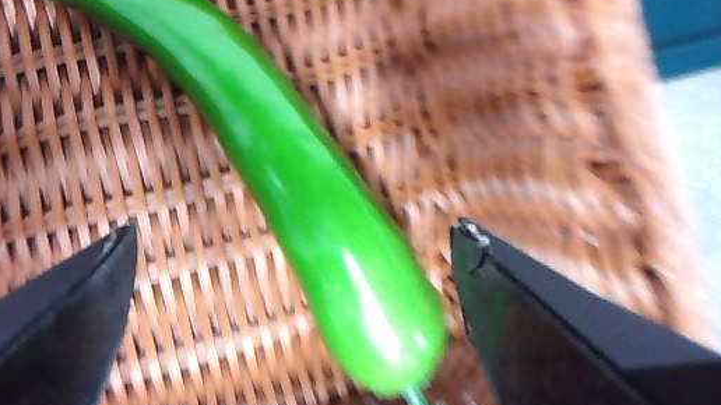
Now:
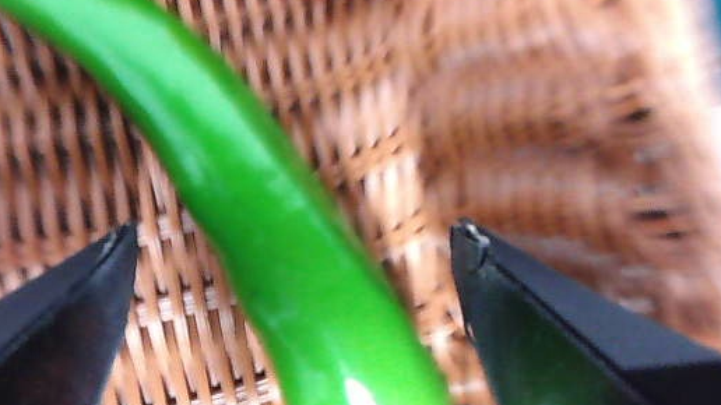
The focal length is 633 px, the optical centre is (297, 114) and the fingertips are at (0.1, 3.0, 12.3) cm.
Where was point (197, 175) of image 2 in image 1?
[246, 138]
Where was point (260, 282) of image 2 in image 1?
[297, 225]
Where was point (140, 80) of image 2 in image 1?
[197, 61]
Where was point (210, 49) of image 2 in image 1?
[250, 35]
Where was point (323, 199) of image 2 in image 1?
[345, 158]
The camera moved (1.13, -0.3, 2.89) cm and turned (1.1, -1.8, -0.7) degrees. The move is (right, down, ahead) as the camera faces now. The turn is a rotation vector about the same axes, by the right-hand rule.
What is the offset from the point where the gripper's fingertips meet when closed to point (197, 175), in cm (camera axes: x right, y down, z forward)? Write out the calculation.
Match in image 1: (246, 138)
Lens distortion: small
Without the rotation = (246, 138) rotated by (-1.1, 1.8, 0.7) degrees = (266, 150)
Disparity in x = 266 - 197 = 69 px
Pixels from centre = 266 - 297 = -31 px
Depth = (focal length · move right - pixels from centre · move ahead) / disparity = (633 · 1.13 - (-31) · 2.89) / 69 = (715.29 - (-89.59)) / 69 = 804.88 / 69 = 11.7 cm
Right of the camera = (x - centre x) · depth / focal length = (197 - 297) · 11.7 / 633 = -1.8 cm
Down from the camera = (y - centre y) · depth / focal length = (175 - 114) · 11.7 / 633 = 1.1 cm
From the fingertips = (right, down, depth) - fingertips = (-1.8, 1.1, 11.7) - (0.1, 3.0, 12.3) = (-1.9, -1.9, -0.6) cm
Would the fingertips close on that exact spot? no
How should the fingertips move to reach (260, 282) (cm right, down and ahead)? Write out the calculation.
Match in image 1: (297, 225)
Lens distortion: small
Without the rotation = (297, 225) rotated by (-1.1, 1.8, 0.7) degrees = (315, 238)
Disparity in x = 315 - 260 = 55 px
Pixels from centre = 315 - 297 = 18 px
Depth = (focal length · move right - pixels from centre · move ahead) / disparity = (633 · 1.13 - 18 · 2.89) / 55 = (715.29 - 52.02) / 55 = 663.27 / 55 = 12.1 cm
Right of the camera = (x - centre x) · depth / focal length = (260 - 297) · 12.1 / 633 = -0.7 cm
Down from the camera = (y - centre y) · depth / focal length = (282 - 114) · 12.1 / 633 = 3.2 cm
From the fingertips = (right, down, depth) - fingertips = (-0.7, 3.2, 12.1) - (0.1, 3.0, 12.3) = (-0.8, 0.2, -0.2) cm
Would the fingertips close on that exact spot? yes
